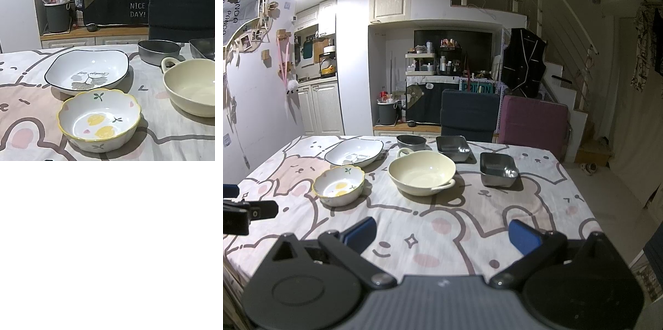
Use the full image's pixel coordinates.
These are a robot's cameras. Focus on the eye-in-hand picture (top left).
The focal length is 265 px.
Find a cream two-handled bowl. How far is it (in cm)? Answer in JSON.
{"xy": [208, 86], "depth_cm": 59.4}
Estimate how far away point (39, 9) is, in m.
2.095
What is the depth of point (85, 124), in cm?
48.1
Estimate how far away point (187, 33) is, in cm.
138.4
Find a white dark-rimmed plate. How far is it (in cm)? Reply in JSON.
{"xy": [87, 68], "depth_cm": 65.4}
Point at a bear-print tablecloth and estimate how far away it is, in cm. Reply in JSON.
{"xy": [5, 112], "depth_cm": 51.3}
